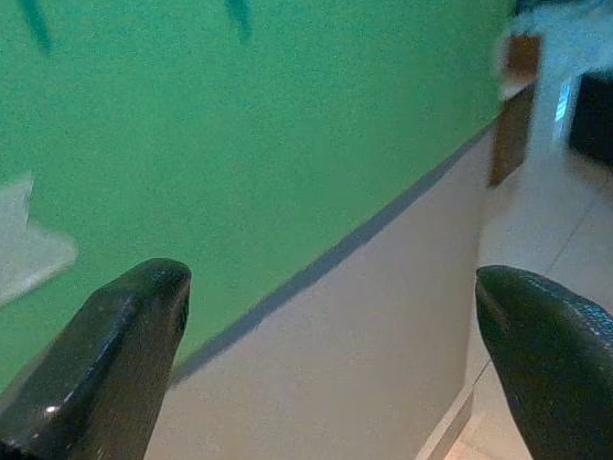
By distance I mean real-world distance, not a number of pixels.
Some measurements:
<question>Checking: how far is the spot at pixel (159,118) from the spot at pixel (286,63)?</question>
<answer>The estimated distance from the spot at pixel (286,63) to the spot at pixel (159,118) is 3.6 inches.</answer>
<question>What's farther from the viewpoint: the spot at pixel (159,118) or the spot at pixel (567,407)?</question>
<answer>Between the spot at pixel (567,407) and the spot at pixel (159,118), the one that lies farther from the camera is the spot at pixel (159,118).</answer>
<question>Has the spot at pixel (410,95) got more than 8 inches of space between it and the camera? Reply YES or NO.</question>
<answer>YES.</answer>
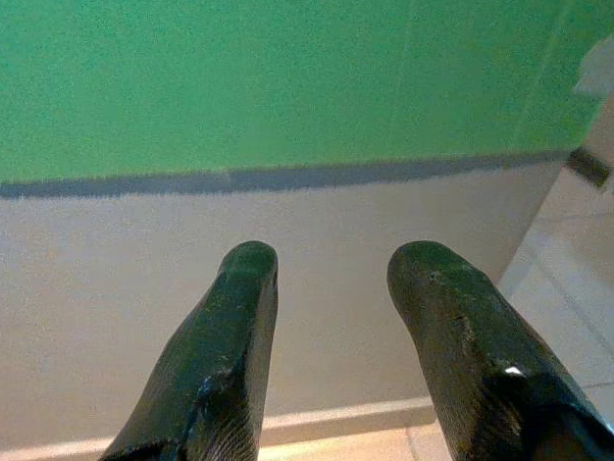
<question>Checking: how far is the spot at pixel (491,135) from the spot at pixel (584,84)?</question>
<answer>The estimated distance from the spot at pixel (584,84) to the spot at pixel (491,135) is 3.2 inches.</answer>
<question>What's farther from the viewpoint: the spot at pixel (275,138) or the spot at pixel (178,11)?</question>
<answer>Between the spot at pixel (178,11) and the spot at pixel (275,138), the one that lies farther from the camera is the spot at pixel (275,138).</answer>
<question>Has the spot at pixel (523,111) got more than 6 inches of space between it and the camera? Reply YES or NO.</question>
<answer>YES.</answer>
